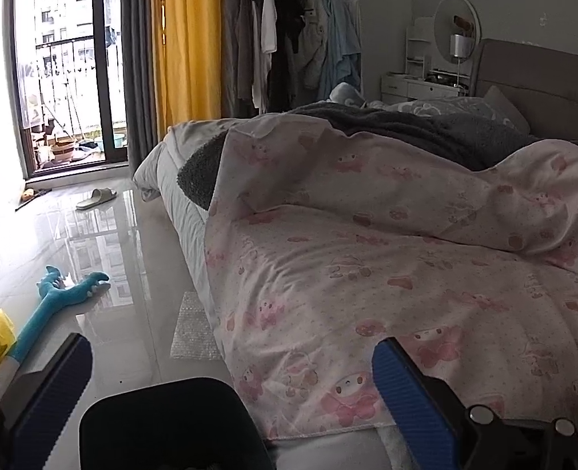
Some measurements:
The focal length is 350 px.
Prompt: Looking at this photo, what's the depth of point (x=27, y=209) in metres?
Response: 1.58

Prompt: Checking: how far is point (x=358, y=80) from my camera right now in metres?
Response: 2.17

Prompt: Need to know the nearer one: point (x=93, y=147) or point (x=188, y=58).
Response: point (x=188, y=58)

Prompt: From this vantage point, how far off is point (x=36, y=255) in metres?
Response: 1.18

Prompt: hey which is further back, point (x=26, y=395) or point (x=303, y=89)
Response: point (x=303, y=89)

Prompt: Say how far point (x=26, y=395) is from point (x=36, y=255). I need it in metres.
Response: 1.48

